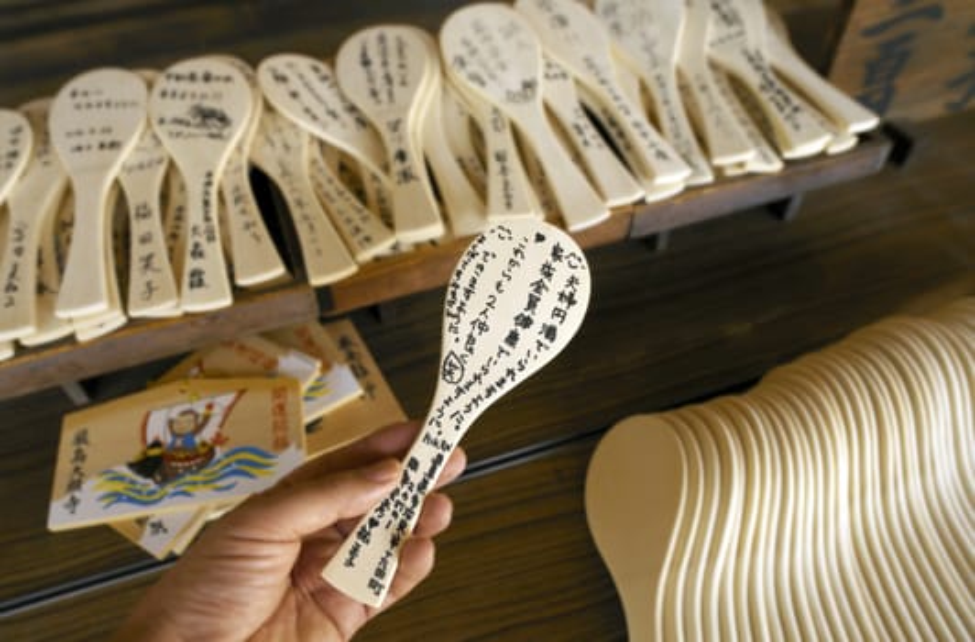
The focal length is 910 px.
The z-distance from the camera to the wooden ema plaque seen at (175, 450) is 47.3 cm.
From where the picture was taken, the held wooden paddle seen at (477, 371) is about 37.4 cm away.
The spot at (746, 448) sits 41.1 cm from the camera.
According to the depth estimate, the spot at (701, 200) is 50.9 cm from the camera.
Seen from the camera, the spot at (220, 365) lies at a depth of 51.3 cm.
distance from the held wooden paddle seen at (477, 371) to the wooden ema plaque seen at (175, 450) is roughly 19.3 cm
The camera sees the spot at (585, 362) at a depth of 54.0 cm.
